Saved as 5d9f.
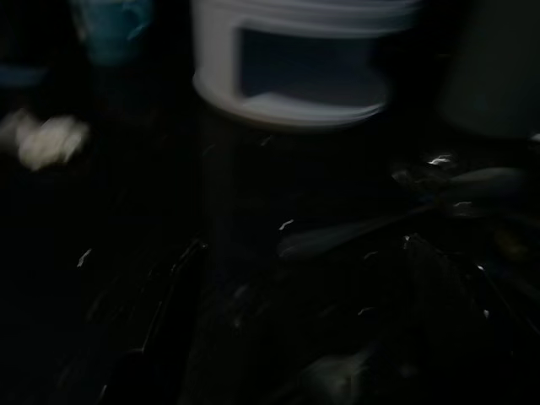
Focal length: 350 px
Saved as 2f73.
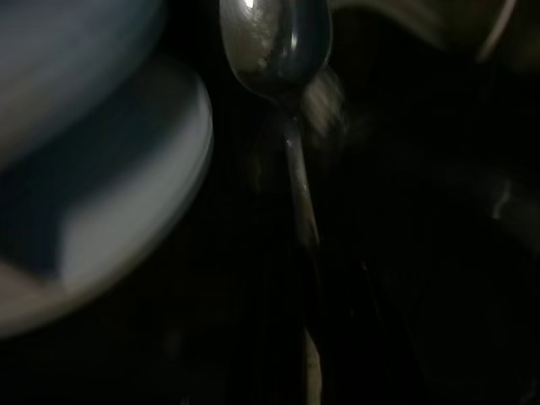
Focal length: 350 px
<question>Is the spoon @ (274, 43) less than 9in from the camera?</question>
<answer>Yes.</answer>
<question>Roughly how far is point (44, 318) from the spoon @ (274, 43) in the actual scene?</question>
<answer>Approximately 6.2in.</answer>
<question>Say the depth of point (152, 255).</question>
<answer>Approximately 6.9in.</answer>
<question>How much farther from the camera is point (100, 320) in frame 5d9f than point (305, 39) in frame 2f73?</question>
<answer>1.8in.</answer>
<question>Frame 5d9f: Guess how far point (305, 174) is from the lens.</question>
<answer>Approximately 11.2in.</answer>
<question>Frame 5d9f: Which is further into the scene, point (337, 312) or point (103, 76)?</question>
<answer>Point (103, 76).</answer>
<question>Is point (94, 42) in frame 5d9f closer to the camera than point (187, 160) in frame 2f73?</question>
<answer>No.</answer>
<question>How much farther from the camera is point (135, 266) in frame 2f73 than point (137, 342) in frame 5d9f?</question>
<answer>3.9in.</answer>
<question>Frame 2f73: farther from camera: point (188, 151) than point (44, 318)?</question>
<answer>Yes.</answer>
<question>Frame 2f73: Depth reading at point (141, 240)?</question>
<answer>Approximately 6.6in.</answer>
